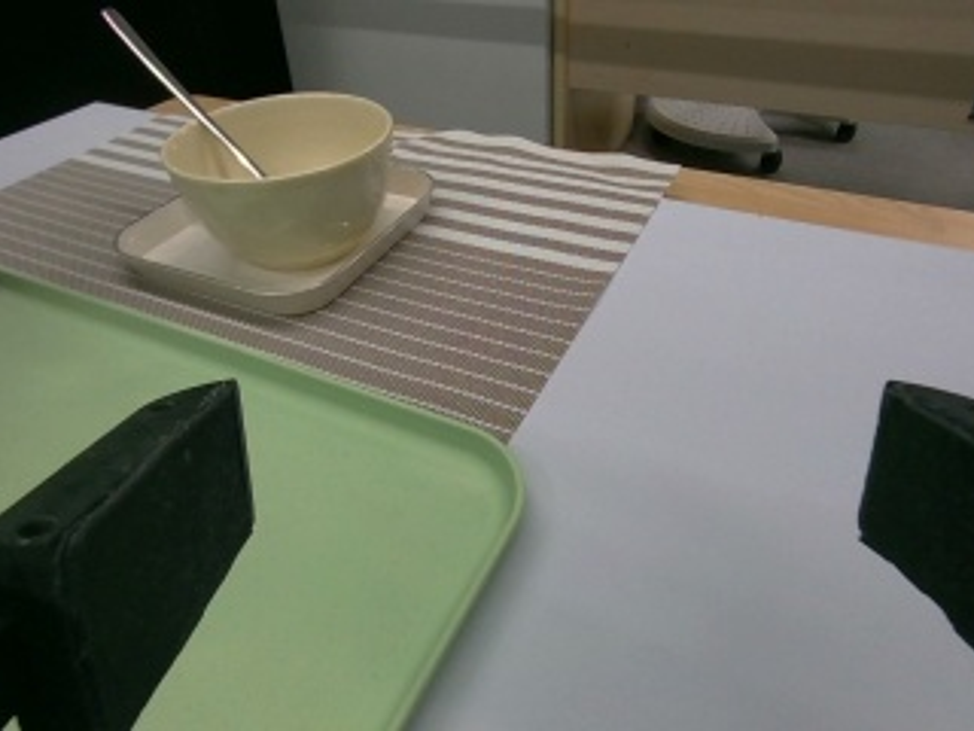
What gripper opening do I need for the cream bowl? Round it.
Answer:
4 inches
